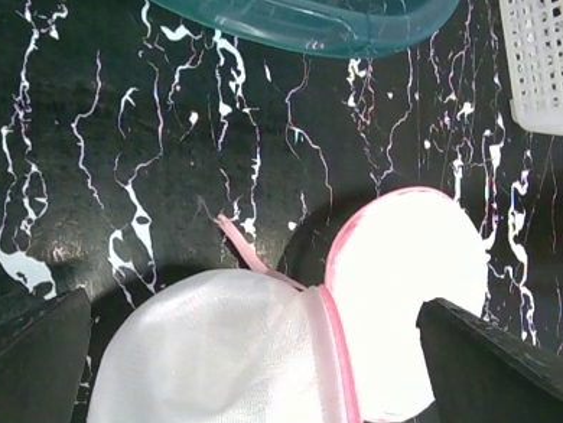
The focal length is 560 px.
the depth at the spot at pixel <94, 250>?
287 mm
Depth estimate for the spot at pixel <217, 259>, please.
325 mm
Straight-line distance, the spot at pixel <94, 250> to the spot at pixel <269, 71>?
152 mm
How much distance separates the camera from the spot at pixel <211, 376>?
227 mm
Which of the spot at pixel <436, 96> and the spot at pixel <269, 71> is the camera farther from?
the spot at pixel <436, 96>
